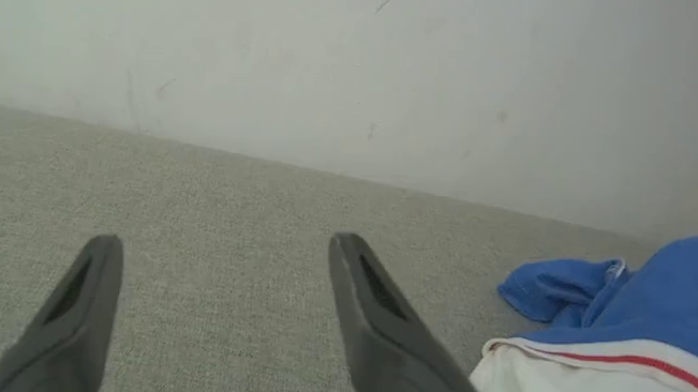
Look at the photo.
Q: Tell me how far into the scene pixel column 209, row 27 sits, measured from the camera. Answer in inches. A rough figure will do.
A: Around 20 inches.
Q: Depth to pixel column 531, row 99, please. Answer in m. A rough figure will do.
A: I'd estimate 0.57 metres.
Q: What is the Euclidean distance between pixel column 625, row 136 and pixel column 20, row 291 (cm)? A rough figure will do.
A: I'd say 58 centimetres.
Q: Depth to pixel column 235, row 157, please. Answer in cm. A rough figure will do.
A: Roughly 42 centimetres.
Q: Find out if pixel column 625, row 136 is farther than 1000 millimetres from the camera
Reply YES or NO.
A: NO
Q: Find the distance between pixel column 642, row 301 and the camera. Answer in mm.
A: Close to 247 millimetres.
